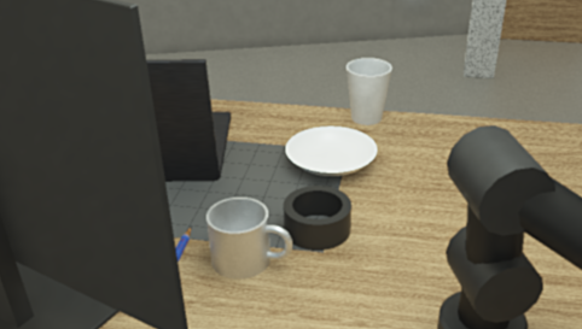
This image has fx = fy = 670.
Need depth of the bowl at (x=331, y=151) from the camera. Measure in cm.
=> 122.1 cm
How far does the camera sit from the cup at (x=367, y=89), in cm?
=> 126.4 cm
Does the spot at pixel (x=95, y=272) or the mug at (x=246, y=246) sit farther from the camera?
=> The mug at (x=246, y=246)
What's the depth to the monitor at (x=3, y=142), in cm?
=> 70.5 cm
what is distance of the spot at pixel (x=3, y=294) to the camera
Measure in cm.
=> 82.3 cm
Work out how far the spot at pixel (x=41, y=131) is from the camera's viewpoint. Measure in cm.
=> 65.6 cm
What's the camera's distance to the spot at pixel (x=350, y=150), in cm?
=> 121.7 cm
